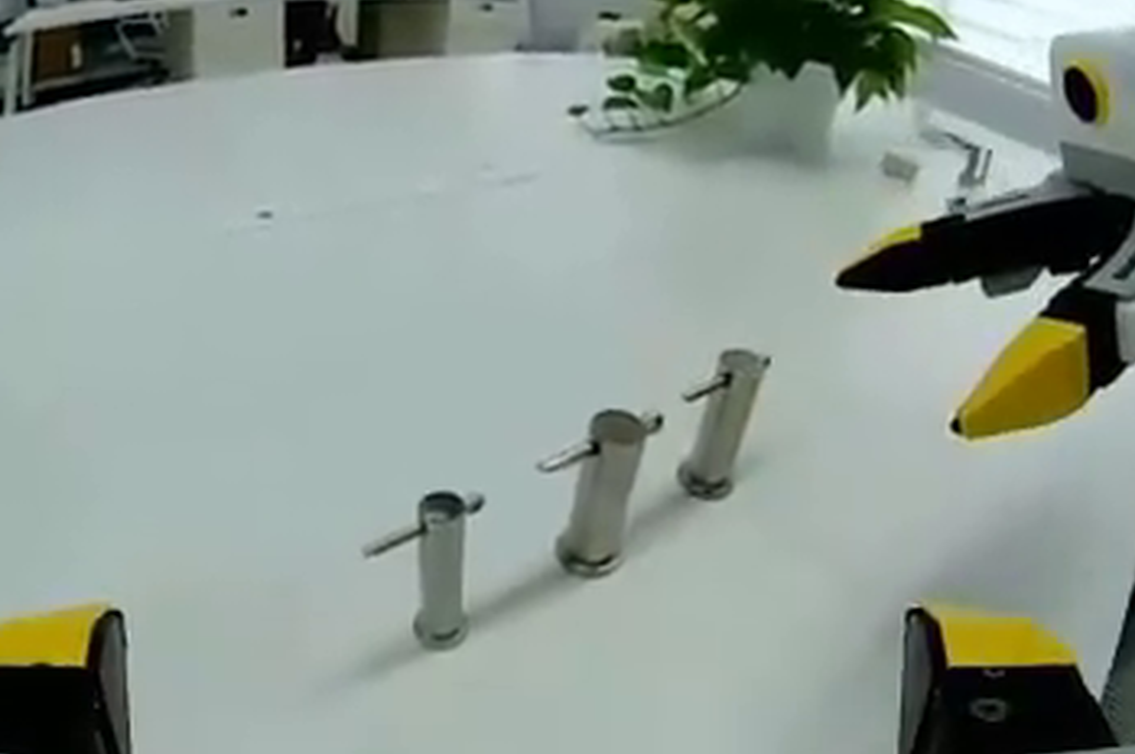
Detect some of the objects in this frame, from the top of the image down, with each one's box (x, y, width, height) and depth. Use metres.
- metal cylinder with handle: [676, 348, 95, 152], 0.281 m
- metal cylinder with handle: [537, 410, 126, 168], 0.239 m
- metal cylinder with handle: [364, 491, 121, 159], 0.183 m

